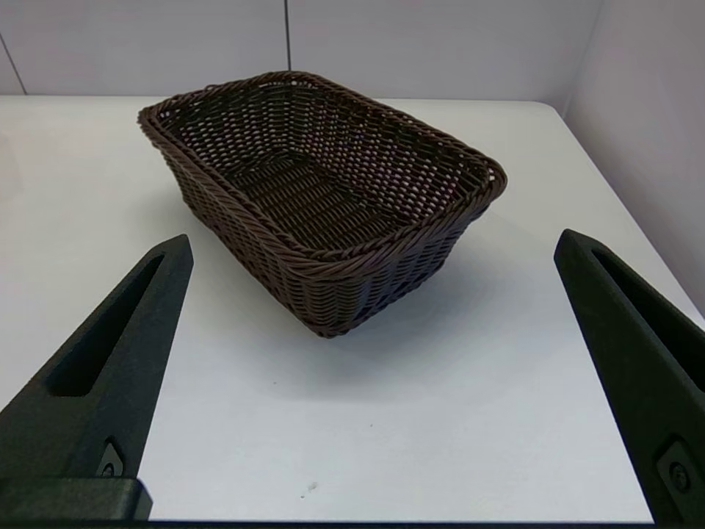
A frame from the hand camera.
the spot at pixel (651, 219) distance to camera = 48.5cm.
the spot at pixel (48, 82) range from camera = 65.9cm.
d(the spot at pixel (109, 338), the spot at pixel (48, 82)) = 74.8cm.
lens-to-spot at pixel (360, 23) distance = 59.8cm.
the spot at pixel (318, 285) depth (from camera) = 28.1cm.
